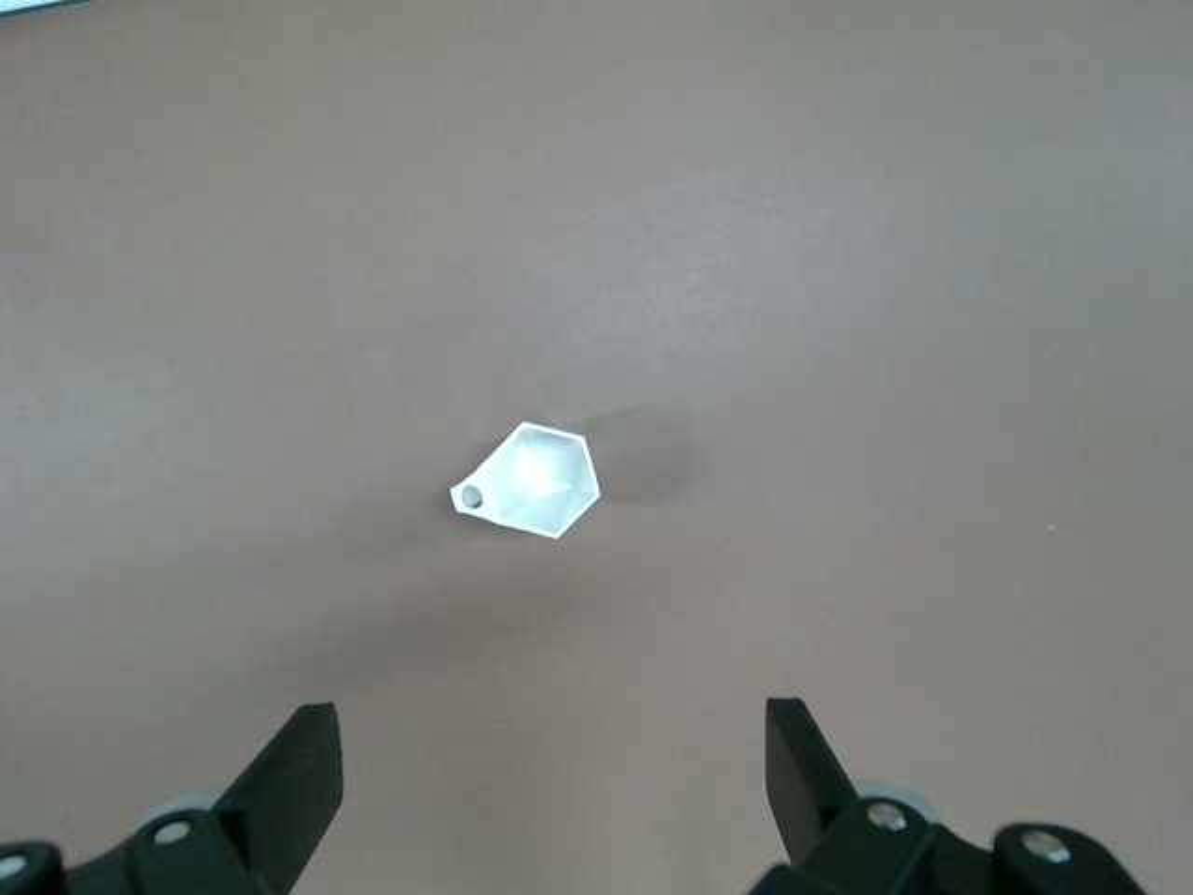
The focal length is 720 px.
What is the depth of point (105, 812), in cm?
63.1
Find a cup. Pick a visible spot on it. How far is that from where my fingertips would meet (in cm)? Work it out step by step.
Where the fingertips would meet: pixel (553, 713), depth ≈ 16.4 cm
Cup: pixel (530, 480), depth ≈ 59.4 cm
Forward = object depth − fingertip depth = 59.4 − 16.4 = 43.0 cm
Right of the fingertips ≈ -4.8 cm
Down from the fingertips ≈ -3.5 cm
Straight-line distance = √(forward² + right² + down²) = √(43.0² + (-4.8)² + (-3.5)²) = 43.4 cm
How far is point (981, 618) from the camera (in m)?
0.62
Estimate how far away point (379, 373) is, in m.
0.60
